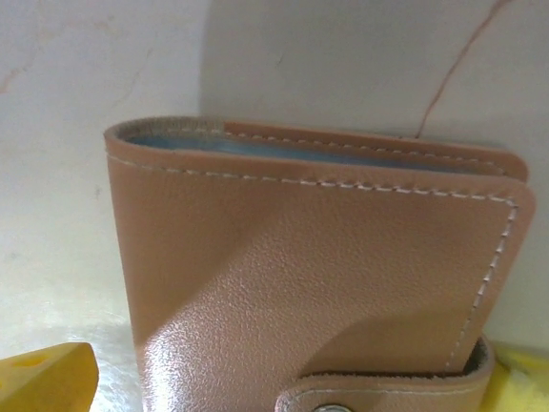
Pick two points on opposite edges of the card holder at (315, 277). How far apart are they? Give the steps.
Actual size ≈ 6.9 cm
Edge pixels: (126, 287), (502, 287)
Size in pixels = 502 - 126 = 376 px
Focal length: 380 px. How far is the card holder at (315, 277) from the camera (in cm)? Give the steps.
Distance = focal length · actual size / size in pixels = 380 · 6.9 / 376 = 7.0 cm
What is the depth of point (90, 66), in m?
0.07
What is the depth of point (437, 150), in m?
0.07
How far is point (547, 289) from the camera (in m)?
0.08
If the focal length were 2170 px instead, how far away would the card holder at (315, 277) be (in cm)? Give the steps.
Distance = focal length · actual size / size in pixels = 2170 · 6.9 / 376 = 39.8 cm
